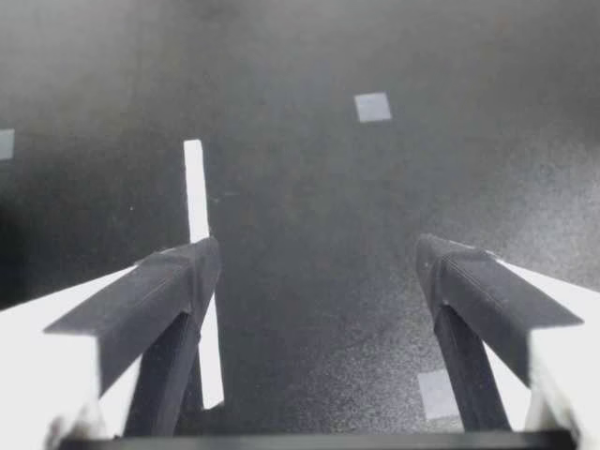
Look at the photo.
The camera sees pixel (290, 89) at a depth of 31.8 centimetres.
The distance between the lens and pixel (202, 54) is 32.2 centimetres.
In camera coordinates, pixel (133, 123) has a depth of 30.5 centimetres.
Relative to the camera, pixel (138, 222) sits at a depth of 28.7 centimetres.
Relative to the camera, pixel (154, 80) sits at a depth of 31.4 centimetres.
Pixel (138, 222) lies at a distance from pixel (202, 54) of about 10.0 centimetres.
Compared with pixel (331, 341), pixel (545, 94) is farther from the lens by 5.3 centimetres.
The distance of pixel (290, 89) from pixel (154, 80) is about 7.2 centimetres.
